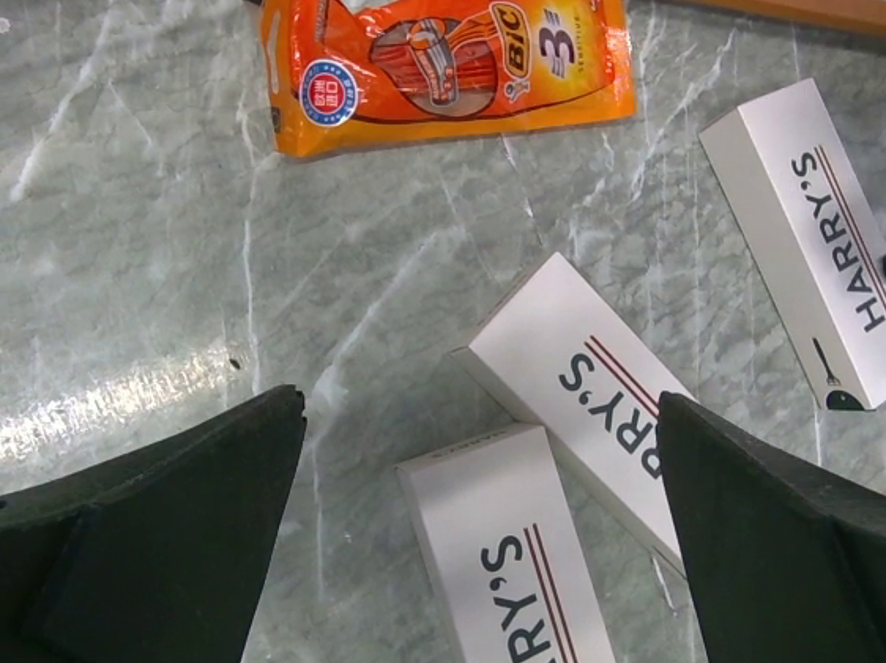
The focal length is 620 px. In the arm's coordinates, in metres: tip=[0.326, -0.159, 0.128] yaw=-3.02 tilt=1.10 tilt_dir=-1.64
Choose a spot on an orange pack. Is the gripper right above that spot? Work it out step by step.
Orange pack: at (527, 51)
Spot straight below the gripper: (393, 420)
Offset right in the picture ≈ 0.045 m
Offset up in the picture ≈ 0.161 m
Picture right, in the arm's axes = (cos(yaw), sin(yaw)) = (cos(-3.02), sin(-3.02)) = (-0.993, -0.121)
Picture up, in the arm's axes = (-sin(yaw), cos(yaw)) = (0.121, -0.993)
Move = offset right × picture right + offset up × picture up = 0.045 × (-0.993, -0.121) + 0.161 × (0.121, -0.993) = (-0.025, -0.165) m
New position = tip + move = (0.326, -0.159) + (-0.025, -0.165) = (0.301, -0.324) m
Distance to move = √((-0.025)² + (-0.165)²) = 0.167 m
Lined up (within 0.02 m)? 0.167 ≥ 0.02, so no
